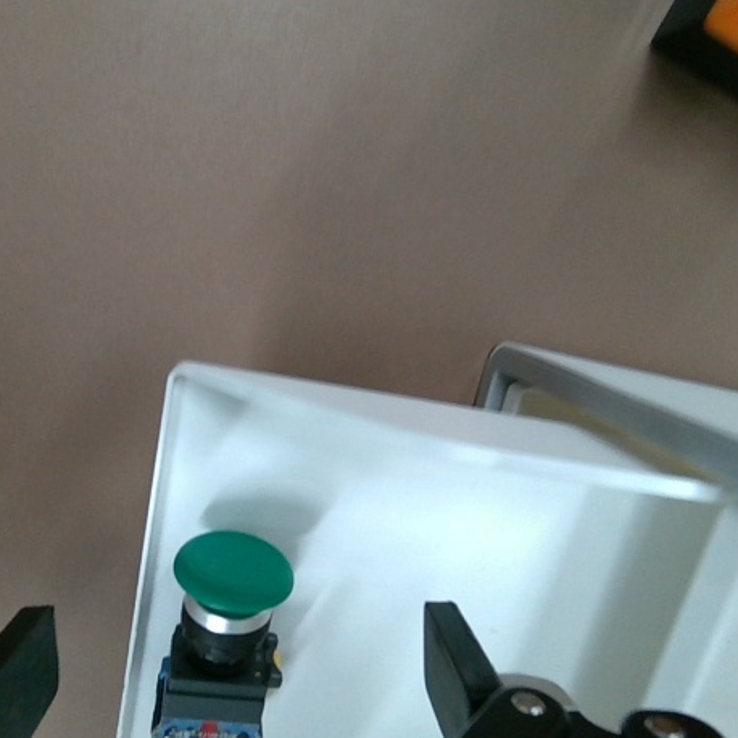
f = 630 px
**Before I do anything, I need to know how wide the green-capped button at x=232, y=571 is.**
about 3.6 centimetres

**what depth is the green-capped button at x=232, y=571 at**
about 19.0 centimetres

